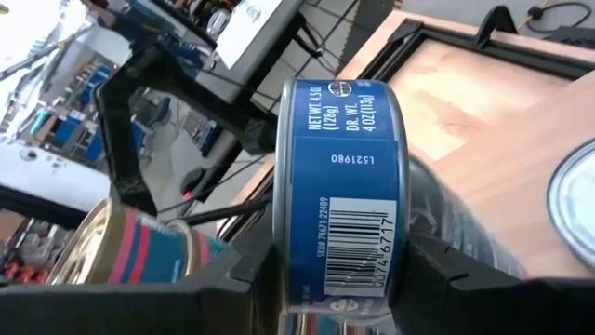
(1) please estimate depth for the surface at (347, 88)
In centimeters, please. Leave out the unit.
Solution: 9.5
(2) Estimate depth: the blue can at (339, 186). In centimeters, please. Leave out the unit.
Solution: 7.9
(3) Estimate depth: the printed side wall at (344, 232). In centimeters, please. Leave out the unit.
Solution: 7.9
